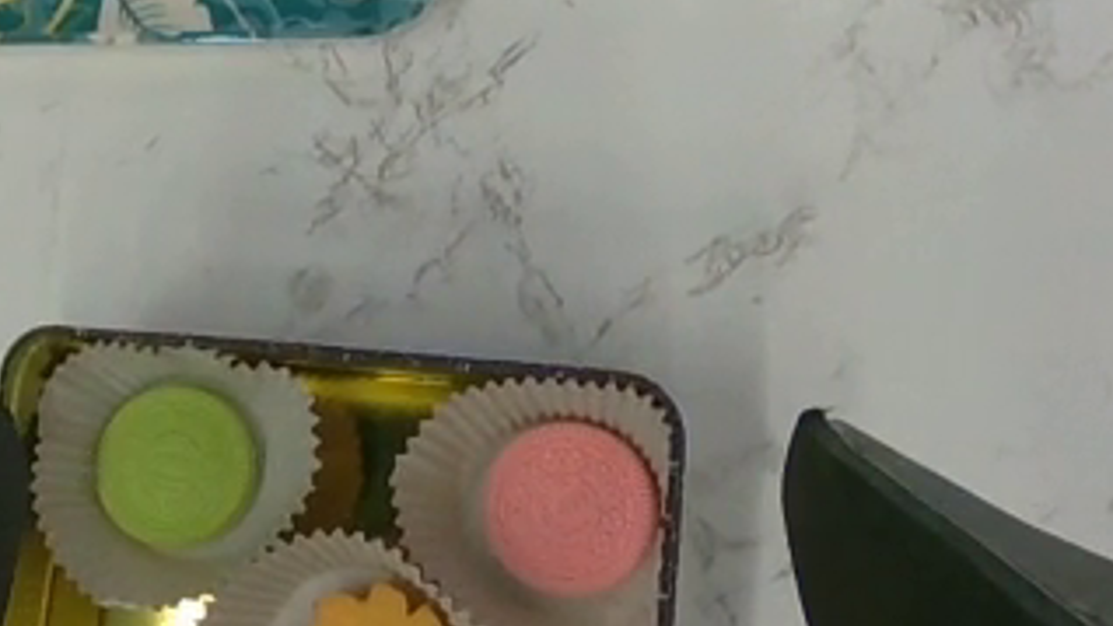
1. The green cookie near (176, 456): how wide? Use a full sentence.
The green cookie near (176, 456) measures 1.8 inches across.
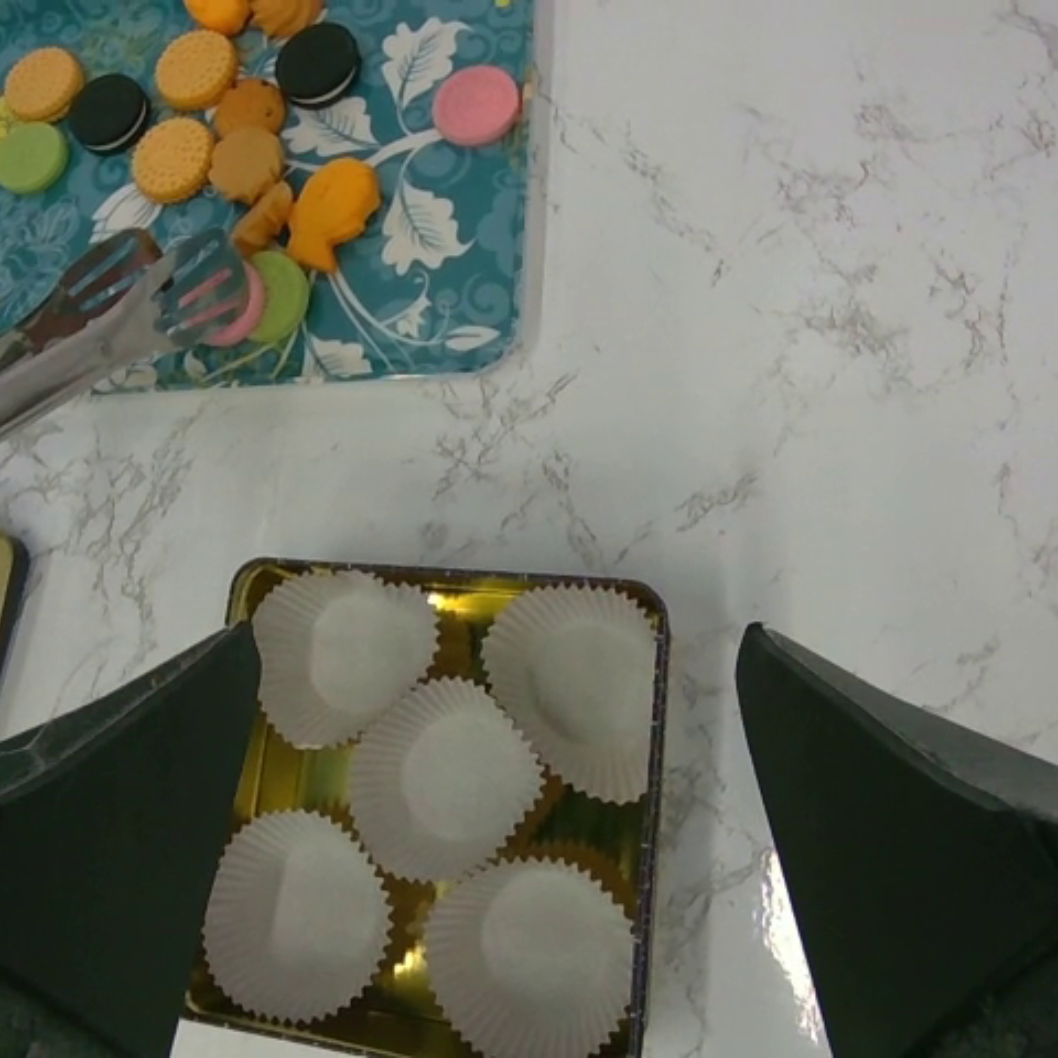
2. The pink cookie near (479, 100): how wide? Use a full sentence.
The pink cookie near (479, 100) measures 1.8 inches across.
